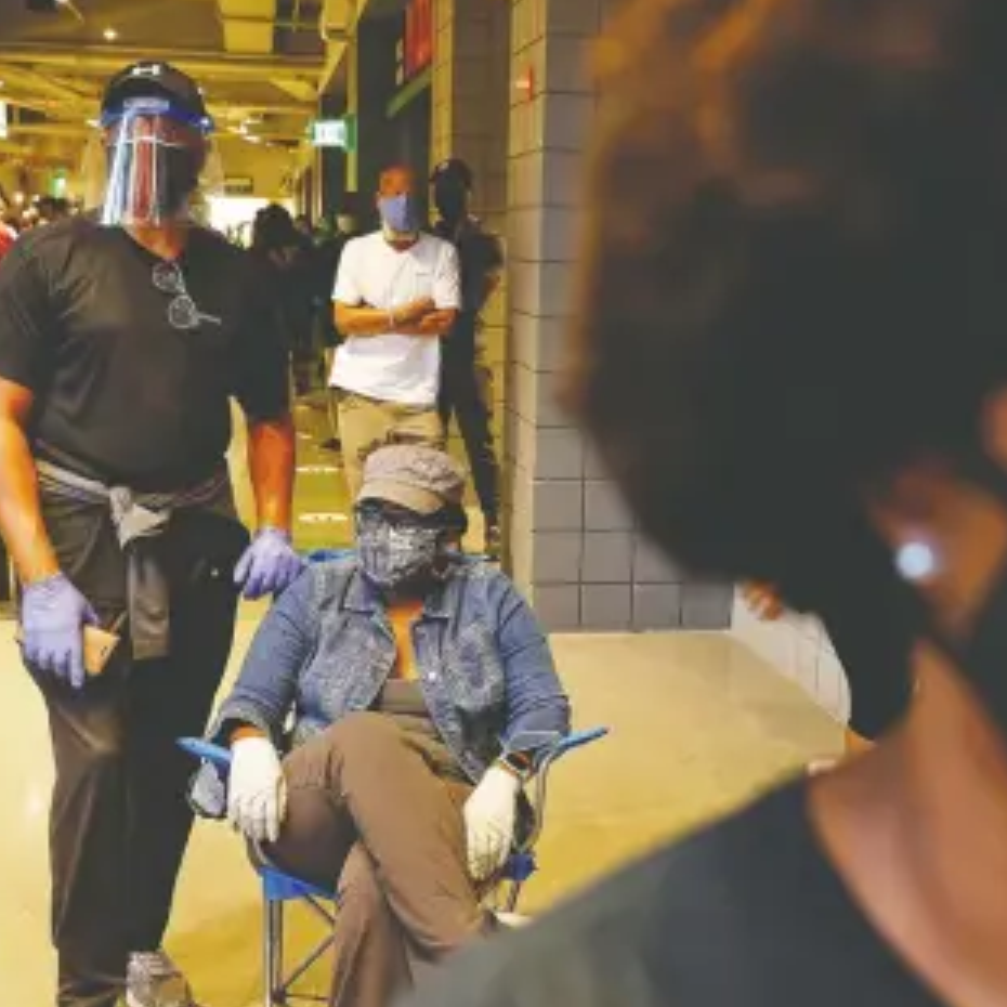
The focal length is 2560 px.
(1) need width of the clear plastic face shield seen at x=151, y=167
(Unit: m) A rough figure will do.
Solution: 0.2 m
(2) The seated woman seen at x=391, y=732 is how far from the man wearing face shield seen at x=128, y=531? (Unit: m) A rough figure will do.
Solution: 0.6 m
